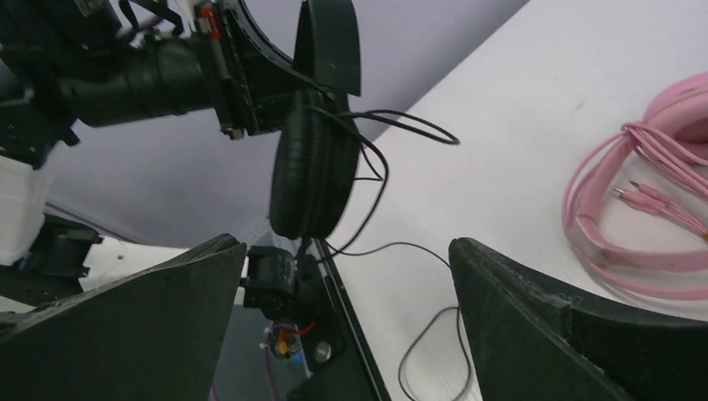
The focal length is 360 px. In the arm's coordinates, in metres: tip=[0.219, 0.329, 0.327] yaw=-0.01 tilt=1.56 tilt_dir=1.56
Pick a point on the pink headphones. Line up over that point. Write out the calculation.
Pink headphones: pixel (667, 138)
Spot straight below the gripper: (542, 387)
Error right in the image ~ 0.182 m
Error up in the image ~ 0.169 m
Image right, in the arm's axes = (cos(yaw), sin(yaw)) = (cos(-0.01), sin(-0.01)) = (1.000, -0.010)
Image up, in the arm's axes = (-sin(yaw), cos(yaw)) = (0.010, 1.000)
Move = error right * image right + error up * image up = 0.182 * (1.000, -0.010) + 0.169 * (0.010, 1.000) = (0.184, 0.167) m
New position = tip + move = (0.219, 0.329) + (0.184, 0.167) = (0.403, 0.496) m
Length of the move = sqrt(0.184**2 + 0.167**2) = 0.248 m
Already lined up (within 0.02 m)? 0.248 >= 0.02, so no
